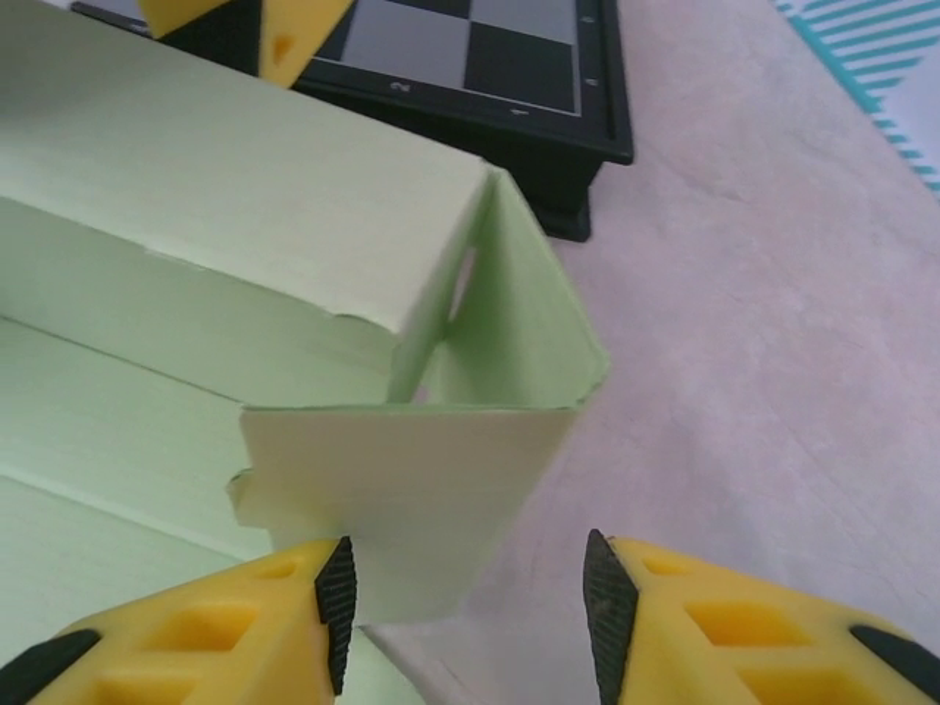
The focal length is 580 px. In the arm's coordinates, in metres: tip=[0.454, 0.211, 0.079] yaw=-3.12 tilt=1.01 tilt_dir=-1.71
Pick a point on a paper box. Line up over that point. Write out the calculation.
Paper box: at (237, 256)
Where the gripper would land: (448, 589)
Error right in the image ≈ -0.038 m
Error up in the image ≈ 0.030 m
Image right, in the arm's axes = (cos(yaw), sin(yaw)) = (cos(-3.12), sin(-3.12)) = (-1.000, -0.022)
Image up, in the arm's axes = (-sin(yaw), cos(yaw)) = (0.022, -1.000)
Move = error right * image right + error up * image up = -0.038 * (-1.000, -0.022) + 0.030 * (0.022, -1.000) = (0.039, -0.029) m
New position = tip + move = (0.454, 0.211) + (0.039, -0.029) = (0.493, 0.182) m
Distance to move = sqrt(0.039^2 + (-0.029)^2) = 0.049 m
Lined up already (within 0.02 m)? 0.049 >= 0.02, so no
